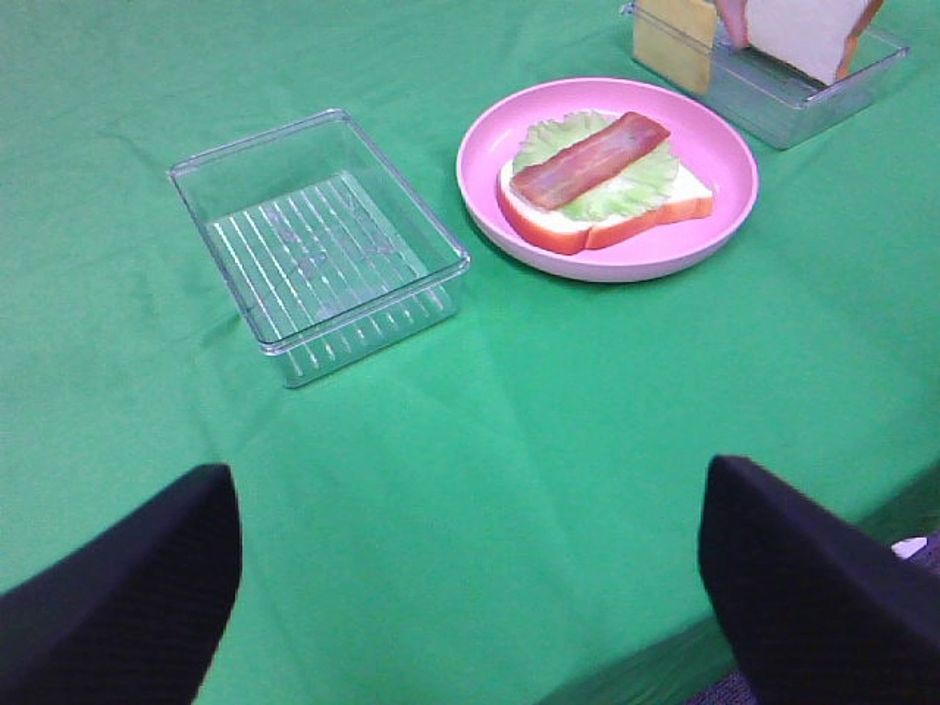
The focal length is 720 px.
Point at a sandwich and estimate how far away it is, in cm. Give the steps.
Position in the image: (592, 179)
Edges: (499, 207), (672, 154)
Apparent size = √((672 − 499)² + (207 − 154)²) = 181 px
True size ≈ 13.0 cm
Distance from the camera = focal length × true size ÷ apparent size = 720 × 13.0 ÷ 181 = 51.7 cm
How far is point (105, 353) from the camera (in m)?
0.455
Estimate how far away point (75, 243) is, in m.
0.520
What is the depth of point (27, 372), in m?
0.447
